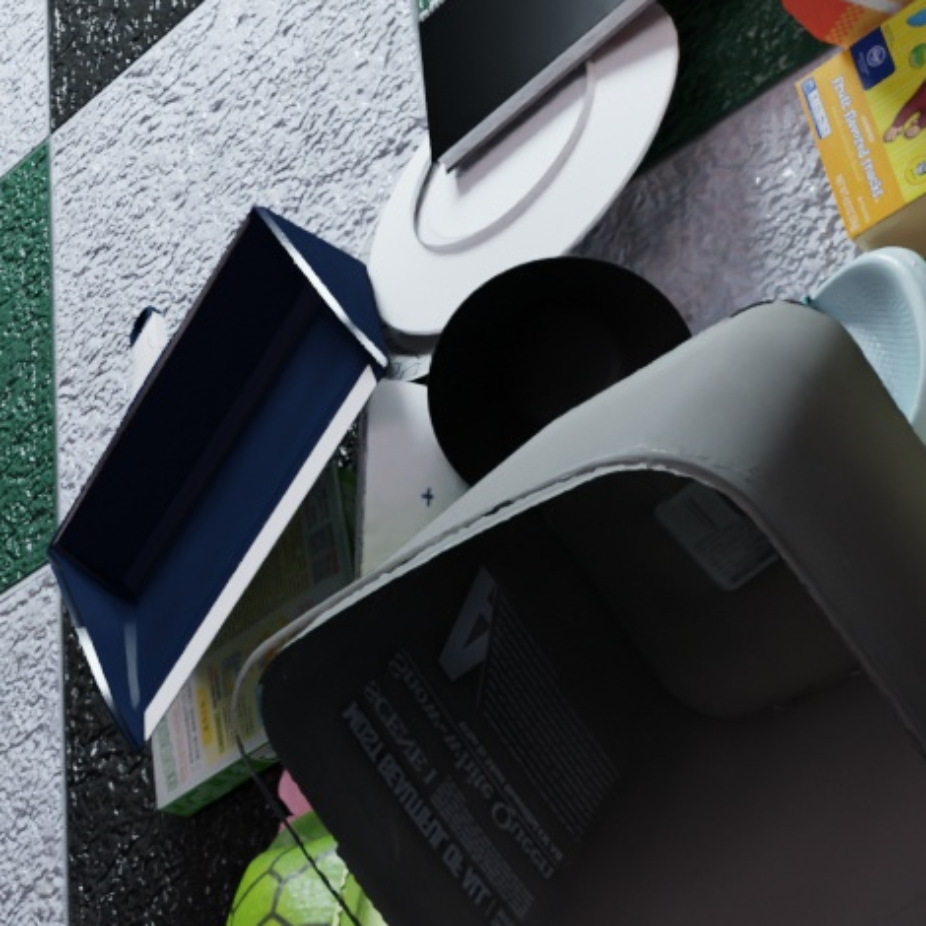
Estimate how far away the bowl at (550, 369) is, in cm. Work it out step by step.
Edges: (436, 442), (661, 290)
Physical size ≈ 12.6 cm
Apparent size = √((661 - 436)² + (442 - 290)²) = 272 px
Focal length ≈ 1810 px
Depth = focal length · physical size / apparent size = 1810 · 12.6 / 272 = 83.8 cm
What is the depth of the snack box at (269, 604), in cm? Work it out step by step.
Edges: (357, 506), (160, 810)
Physical size ≈ 19.5 cm
Apparent size = √((357 - 160)² + (810 - 506)²) = 362 px
Depth = focal length · physical size / apparent size = 1810 · 19.5 / 362 = 97.5 cm
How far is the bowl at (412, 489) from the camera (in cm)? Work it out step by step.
Edges: (383, 380), (375, 570)
Physical size ≈ 9.2 cm
Apparent size = √((383 - 375)² + (570 - 380)²) = 190 px
Depth = focal length · physical size / apparent size = 1810 · 9.2 / 190 = 87.6 cm
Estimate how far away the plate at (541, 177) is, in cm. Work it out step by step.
Edges: (368, 273), (677, 68)
Physical size ≈ 18.8 cm
Apparent size = √((677 - 368)² + (273 - 68)²) = 371 px
Depth = focal length · physical size / apparent size = 1810 · 18.8 / 371 = 91.7 cm
